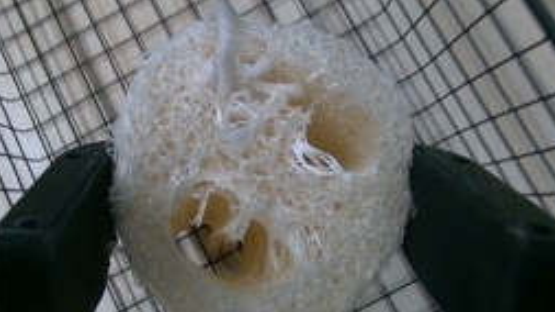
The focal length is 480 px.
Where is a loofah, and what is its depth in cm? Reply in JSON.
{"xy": [262, 137], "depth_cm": 8.6}
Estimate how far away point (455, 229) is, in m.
0.079
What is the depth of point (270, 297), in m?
0.085
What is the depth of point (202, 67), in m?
0.088
